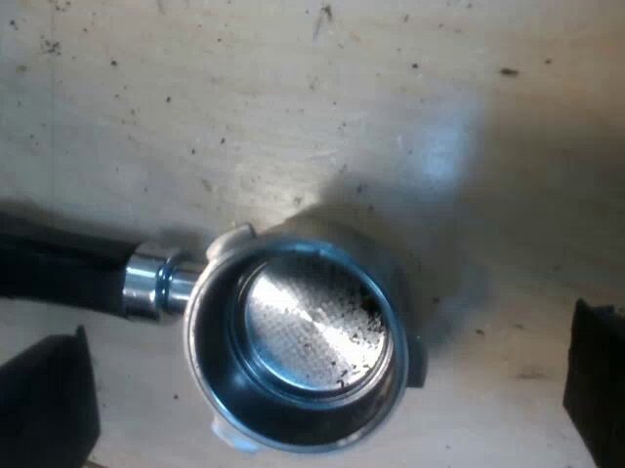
Please tell me the depth of the basket located at <293, 331> as seen from the camera.
(A) 170 millimeters
(B) 426 millimeters
(C) 269 millimeters
(A) 170 millimeters
Depth estimate for the point at <508, 327>, please.
(A) 173 millimeters
(B) 103 millimeters
(C) 290 millimeters
(A) 173 millimeters
What distance is the point at <421, 279> from the camera at?
(A) 56 millimeters
(B) 178 millimeters
(C) 121 millimeters
(D) 82 millimeters
(B) 178 millimeters
Depth estimate for the point at <348, 356>, please.
(A) 168 millimeters
(B) 722 millimeters
(C) 349 millimeters
(A) 168 millimeters
Camera-wise, the point at <592, 197> or the point at <166, 72>, which is closer?
(A) the point at <166, 72>
(B) the point at <592, 197>
(B) the point at <592, 197>
Straight-line distance, the point at <592, 197> to the basket located at <293, 331>?
(A) 20 millimeters
(B) 42 millimeters
(C) 88 millimeters
(D) 184 millimeters
(C) 88 millimeters
Range to the point at <185, 218>?
(A) 306 millimeters
(B) 85 millimeters
(C) 131 millimeters
(D) 200 millimeters
(D) 200 millimeters
depth from camera for the point at <416, 338>
(A) 1033 millimeters
(B) 321 millimeters
(C) 576 millimeters
(D) 179 millimeters
(D) 179 millimeters
